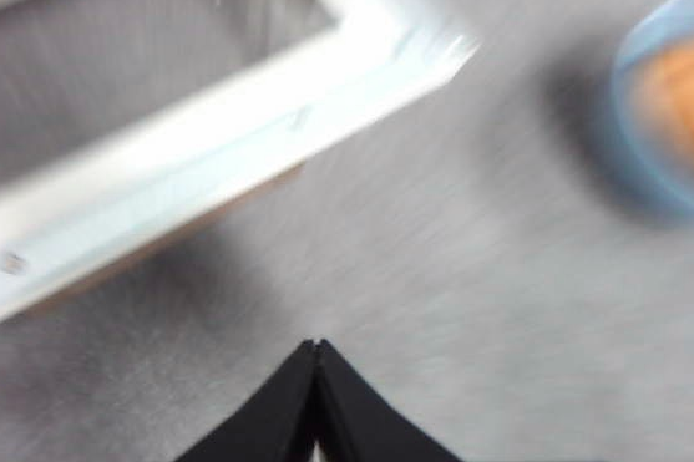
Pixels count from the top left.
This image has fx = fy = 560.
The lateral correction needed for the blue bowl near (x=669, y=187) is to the right.
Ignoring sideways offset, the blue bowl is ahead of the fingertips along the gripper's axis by 0.159 m.
